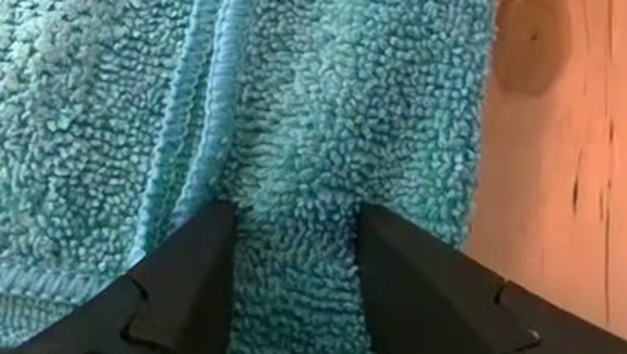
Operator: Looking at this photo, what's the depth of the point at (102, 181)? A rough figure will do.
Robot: The distance from the camera to the point at (102, 181) is 10 cm.
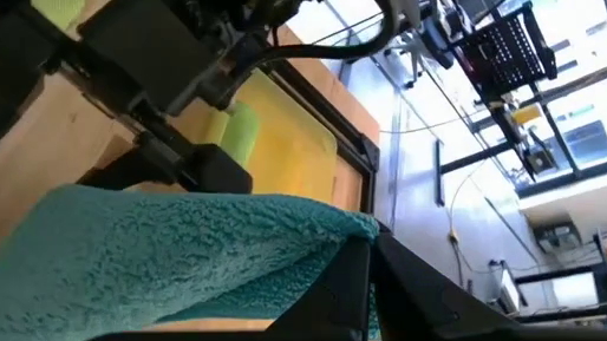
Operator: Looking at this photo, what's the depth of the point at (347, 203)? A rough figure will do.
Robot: The distance from the camera to the point at (347, 203) is 71 cm.
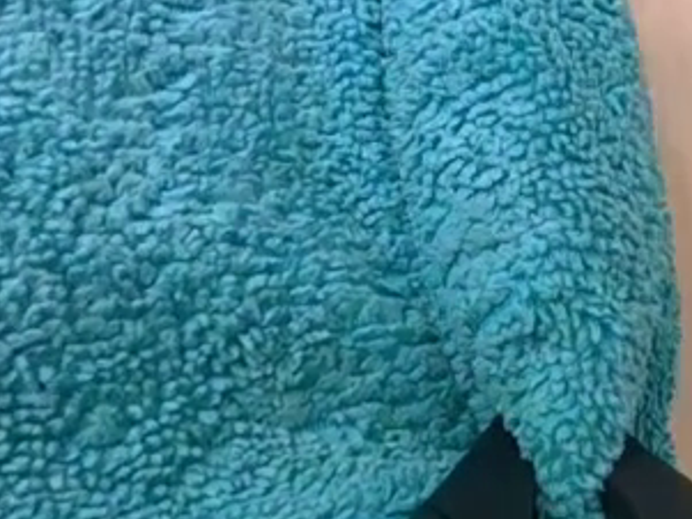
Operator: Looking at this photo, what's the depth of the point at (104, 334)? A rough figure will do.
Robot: The distance from the camera to the point at (104, 334) is 10 cm.
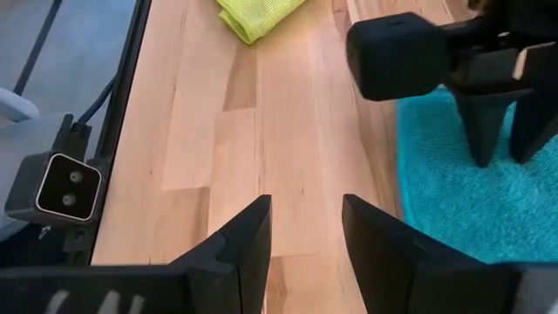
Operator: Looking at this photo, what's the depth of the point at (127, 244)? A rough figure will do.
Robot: The distance from the camera to the point at (127, 244) is 22 cm.
